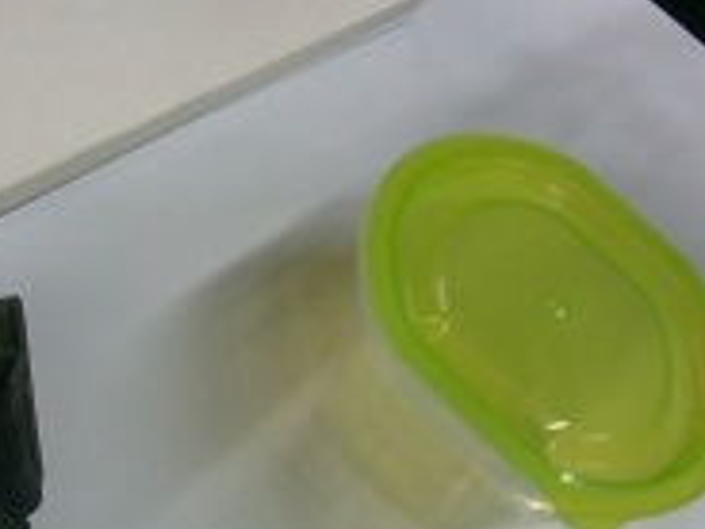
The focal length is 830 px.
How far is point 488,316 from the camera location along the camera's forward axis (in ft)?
0.62

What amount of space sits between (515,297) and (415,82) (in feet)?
0.53

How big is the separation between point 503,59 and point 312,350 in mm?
199

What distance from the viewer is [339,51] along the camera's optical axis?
32.0 centimetres

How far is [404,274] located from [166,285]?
75 millimetres

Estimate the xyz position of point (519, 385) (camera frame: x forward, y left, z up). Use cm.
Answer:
(17.9, -3.6, -2.6)

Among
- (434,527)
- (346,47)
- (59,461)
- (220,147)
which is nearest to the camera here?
(59,461)

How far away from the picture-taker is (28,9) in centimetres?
24.4

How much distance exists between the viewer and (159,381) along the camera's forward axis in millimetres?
206

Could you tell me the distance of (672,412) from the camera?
194 mm

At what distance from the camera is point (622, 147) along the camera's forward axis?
1.227 ft

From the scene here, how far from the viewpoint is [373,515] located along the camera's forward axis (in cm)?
21.0

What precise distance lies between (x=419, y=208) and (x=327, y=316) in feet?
0.20

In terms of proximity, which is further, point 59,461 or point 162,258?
point 162,258

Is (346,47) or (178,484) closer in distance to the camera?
(178,484)

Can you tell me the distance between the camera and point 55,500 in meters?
0.18

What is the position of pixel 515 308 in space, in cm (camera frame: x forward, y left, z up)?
(19.3, -3.8, -1.0)

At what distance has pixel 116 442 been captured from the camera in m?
0.19

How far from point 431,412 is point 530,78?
0.814 feet

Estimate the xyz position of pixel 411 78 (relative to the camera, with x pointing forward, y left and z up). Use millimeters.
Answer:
(334, -24, 73)

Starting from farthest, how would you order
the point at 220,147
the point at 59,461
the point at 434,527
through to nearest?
the point at 220,147, the point at 434,527, the point at 59,461

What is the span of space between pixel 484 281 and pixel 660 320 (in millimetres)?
52

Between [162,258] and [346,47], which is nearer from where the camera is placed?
[162,258]
